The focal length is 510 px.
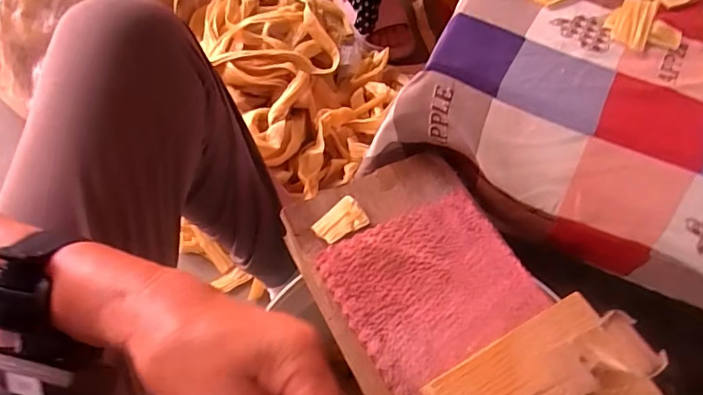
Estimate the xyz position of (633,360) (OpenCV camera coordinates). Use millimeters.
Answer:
(144, 83, 261)

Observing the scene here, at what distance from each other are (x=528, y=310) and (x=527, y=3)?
271 mm

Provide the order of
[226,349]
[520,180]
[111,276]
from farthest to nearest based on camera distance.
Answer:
1. [520,180]
2. [111,276]
3. [226,349]

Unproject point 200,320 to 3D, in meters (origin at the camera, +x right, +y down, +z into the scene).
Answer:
(-0.068, 0.056, 0.226)

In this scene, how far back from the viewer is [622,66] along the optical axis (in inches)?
16.86

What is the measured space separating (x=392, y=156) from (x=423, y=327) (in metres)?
0.17

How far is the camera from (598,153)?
1.303 feet

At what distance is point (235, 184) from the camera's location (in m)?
0.50

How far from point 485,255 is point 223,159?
0.825 ft

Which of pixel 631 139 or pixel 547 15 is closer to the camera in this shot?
pixel 631 139

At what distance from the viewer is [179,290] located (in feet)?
0.79

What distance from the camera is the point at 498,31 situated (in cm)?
44.4

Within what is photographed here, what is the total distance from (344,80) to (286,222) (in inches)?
19.10

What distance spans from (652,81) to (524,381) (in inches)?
10.35

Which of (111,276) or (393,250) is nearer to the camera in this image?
(111,276)

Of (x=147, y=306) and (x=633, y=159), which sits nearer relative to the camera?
(x=147, y=306)

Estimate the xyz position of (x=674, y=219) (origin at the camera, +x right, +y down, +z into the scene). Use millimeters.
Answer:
(247, 17, 397)

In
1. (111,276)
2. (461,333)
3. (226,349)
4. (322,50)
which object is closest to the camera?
(226,349)

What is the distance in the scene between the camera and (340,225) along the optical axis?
431 mm

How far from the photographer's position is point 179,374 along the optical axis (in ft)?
0.70

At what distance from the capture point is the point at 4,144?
0.91m

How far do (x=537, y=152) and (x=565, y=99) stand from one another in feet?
0.15

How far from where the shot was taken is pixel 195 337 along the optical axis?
8.59 inches
